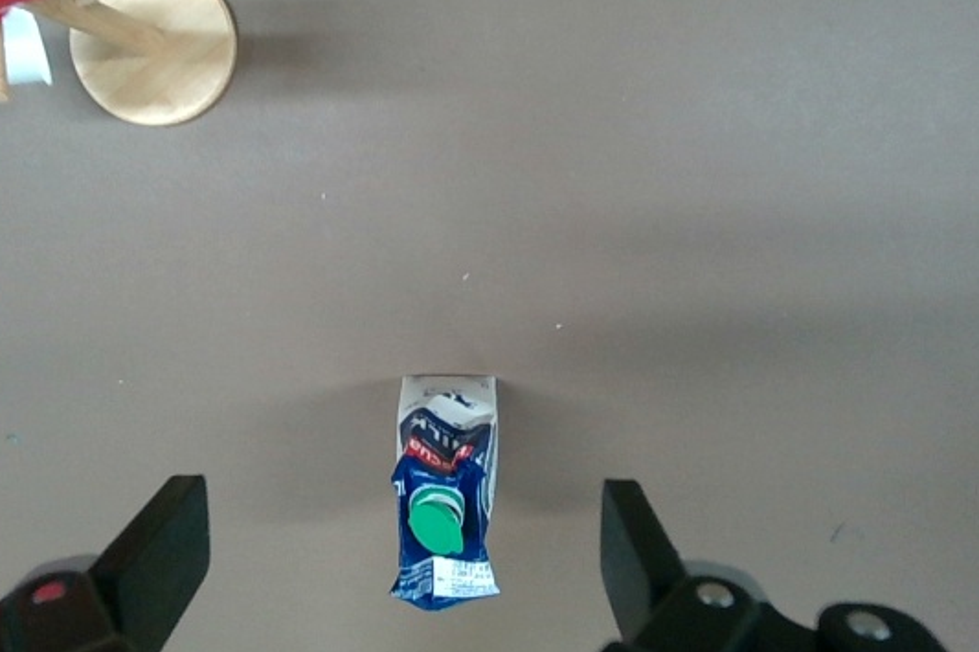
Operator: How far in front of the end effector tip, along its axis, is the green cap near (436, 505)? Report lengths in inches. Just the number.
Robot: 8.6
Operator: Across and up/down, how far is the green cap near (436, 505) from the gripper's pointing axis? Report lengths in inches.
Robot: right: 0.1, down: 3.7
